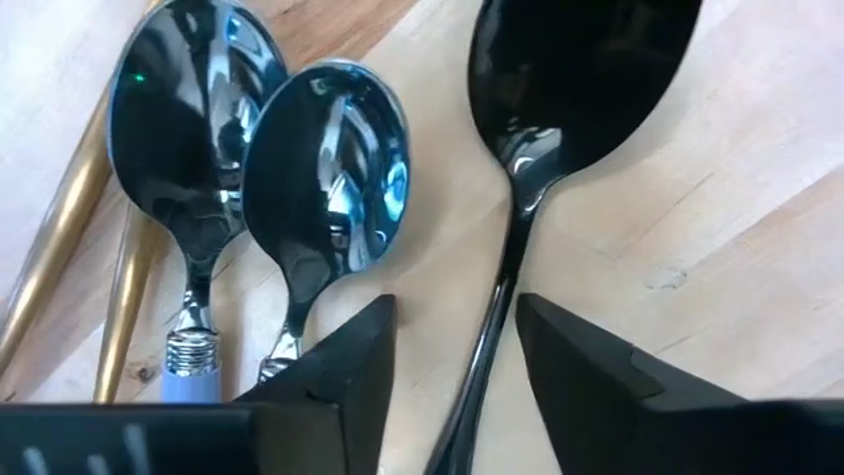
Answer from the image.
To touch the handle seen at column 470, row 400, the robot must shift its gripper 0.2 cm to the right, 2.2 cm down and 0.6 cm back.
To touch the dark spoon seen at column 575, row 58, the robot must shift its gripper 2.0 cm to the right, 6.1 cm up and 0.3 cm back.
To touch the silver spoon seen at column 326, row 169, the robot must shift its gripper 3.2 cm to the left, 3.7 cm up and 0.0 cm back.
